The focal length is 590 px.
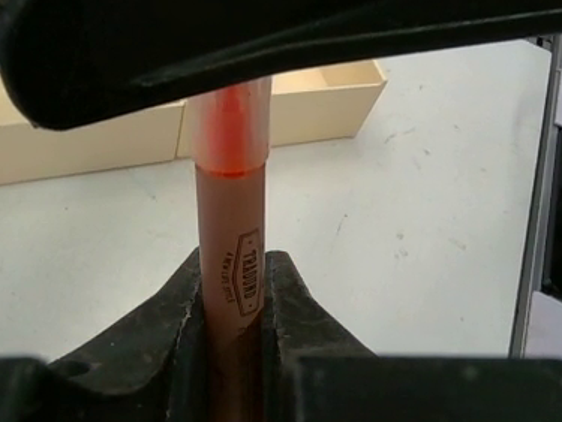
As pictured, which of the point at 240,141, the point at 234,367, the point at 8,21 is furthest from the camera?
the point at 234,367

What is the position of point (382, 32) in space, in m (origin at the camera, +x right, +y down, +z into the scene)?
(0.013, -0.022, 0.073)

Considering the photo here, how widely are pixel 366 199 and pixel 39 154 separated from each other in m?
0.261

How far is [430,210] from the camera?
20.12 inches

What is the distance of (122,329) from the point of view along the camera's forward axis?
0.300 ft

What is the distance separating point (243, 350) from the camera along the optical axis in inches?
4.20

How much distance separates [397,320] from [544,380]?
0.426 metres

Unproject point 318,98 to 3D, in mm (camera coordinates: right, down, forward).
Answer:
(29, -89, 462)

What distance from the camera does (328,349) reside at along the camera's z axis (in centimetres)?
8.4

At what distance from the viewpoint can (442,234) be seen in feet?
1.645

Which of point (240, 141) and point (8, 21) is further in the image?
point (240, 141)

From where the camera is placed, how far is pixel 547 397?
34 mm

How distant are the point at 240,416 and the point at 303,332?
1.28 inches

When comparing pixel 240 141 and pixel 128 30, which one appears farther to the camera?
pixel 240 141

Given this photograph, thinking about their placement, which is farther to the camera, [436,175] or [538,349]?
[436,175]

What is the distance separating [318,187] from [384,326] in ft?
0.415

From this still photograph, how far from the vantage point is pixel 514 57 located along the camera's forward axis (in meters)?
0.654

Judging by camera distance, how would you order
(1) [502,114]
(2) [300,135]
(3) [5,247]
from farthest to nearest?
(1) [502,114] > (2) [300,135] > (3) [5,247]

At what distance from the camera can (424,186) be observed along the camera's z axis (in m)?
0.524

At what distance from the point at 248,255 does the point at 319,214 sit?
385mm

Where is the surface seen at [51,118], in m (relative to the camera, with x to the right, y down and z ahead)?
(-0.024, -0.009, 0.060)

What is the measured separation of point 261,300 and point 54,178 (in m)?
0.376

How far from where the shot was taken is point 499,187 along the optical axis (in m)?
0.545
